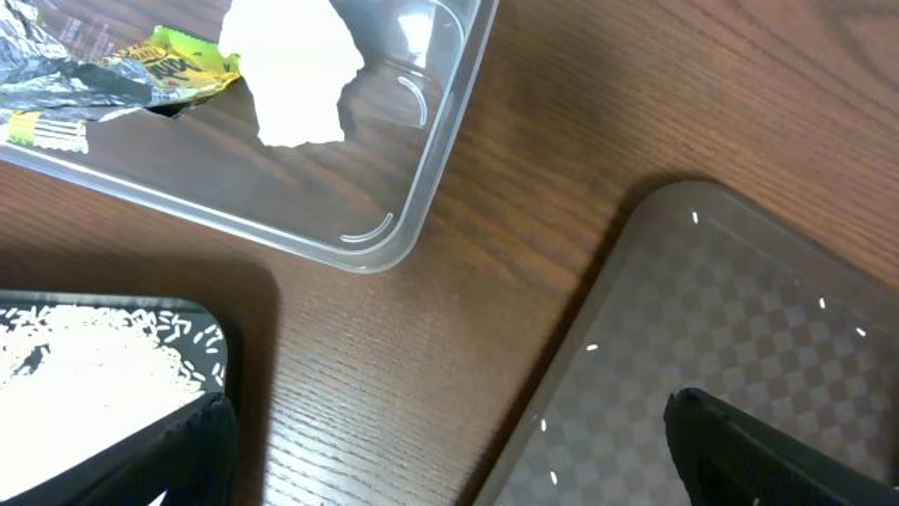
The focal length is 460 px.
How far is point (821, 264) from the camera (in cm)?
28.0
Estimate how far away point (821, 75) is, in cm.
29.5
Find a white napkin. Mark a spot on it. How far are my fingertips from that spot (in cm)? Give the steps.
Where the fingertips would meet: pixel (448, 415), depth ≈ 9.5 cm
White napkin: pixel (288, 37), depth ≈ 22.1 cm
Forward = object depth - fingertip depth = 22.1 - 9.5 = 12.6 cm
Right of the fingertips ≈ -7.9 cm
Down from the fingertips ≈ -13.9 cm
Total distance = √(forward² + right² + down²) = √(12.6² + (-7.9)² + (-13.9)²) = 20.4 cm
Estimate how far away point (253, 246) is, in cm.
24.9
